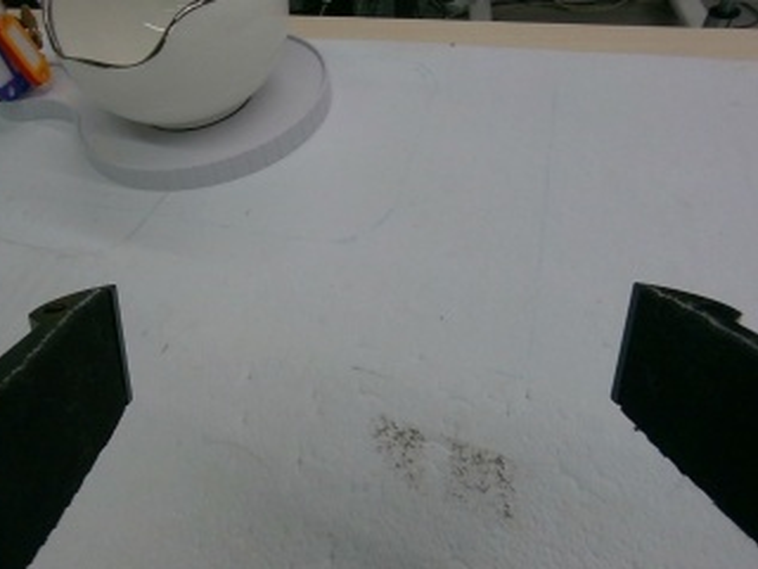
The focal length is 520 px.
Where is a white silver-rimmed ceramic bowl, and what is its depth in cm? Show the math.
Pixel: (169, 60)
Edge pixels: (62, 64), (275, 64)
Size in the image = 275 − 62 = 213 px
Actual size ≈ 11.2 cm
Distance from the camera = focal length × actual size ÷ size in the image = 520 × 11.2 ÷ 213 = 27.3 cm
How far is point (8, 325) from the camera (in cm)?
24.7
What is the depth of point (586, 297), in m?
0.217
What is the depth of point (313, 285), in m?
0.239
